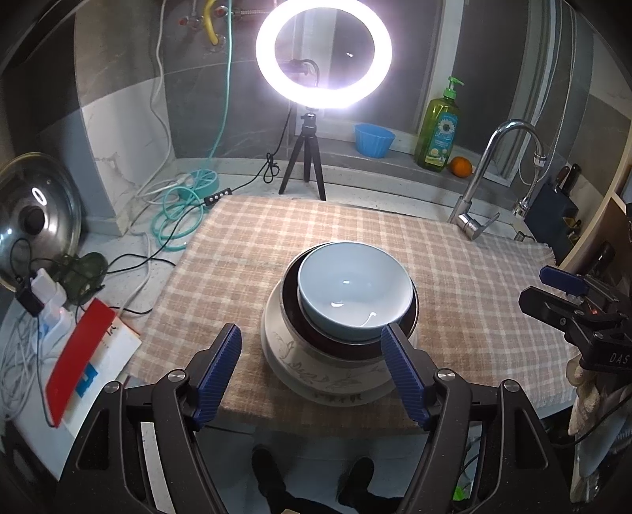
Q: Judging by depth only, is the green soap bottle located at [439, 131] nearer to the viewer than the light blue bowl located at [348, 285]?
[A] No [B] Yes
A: [A]
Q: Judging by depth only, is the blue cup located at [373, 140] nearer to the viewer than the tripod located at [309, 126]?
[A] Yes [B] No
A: [B]
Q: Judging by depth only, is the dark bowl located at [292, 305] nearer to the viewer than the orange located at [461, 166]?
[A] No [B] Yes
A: [B]
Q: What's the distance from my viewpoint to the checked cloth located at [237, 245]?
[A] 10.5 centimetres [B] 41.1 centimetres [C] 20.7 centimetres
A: [B]
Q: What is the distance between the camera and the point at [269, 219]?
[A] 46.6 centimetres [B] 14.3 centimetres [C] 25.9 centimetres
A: [A]
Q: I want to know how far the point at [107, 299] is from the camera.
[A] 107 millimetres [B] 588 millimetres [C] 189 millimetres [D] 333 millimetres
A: [D]
